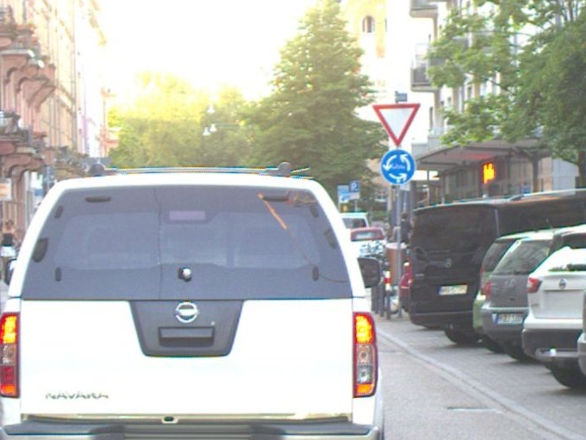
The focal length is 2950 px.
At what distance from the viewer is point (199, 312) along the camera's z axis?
12909 mm

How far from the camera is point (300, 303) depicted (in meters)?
12.9

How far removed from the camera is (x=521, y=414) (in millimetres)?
24780

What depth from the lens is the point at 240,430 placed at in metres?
13.0

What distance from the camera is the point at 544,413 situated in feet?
82.1

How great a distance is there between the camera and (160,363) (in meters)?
13.0

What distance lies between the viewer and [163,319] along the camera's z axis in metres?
13.0
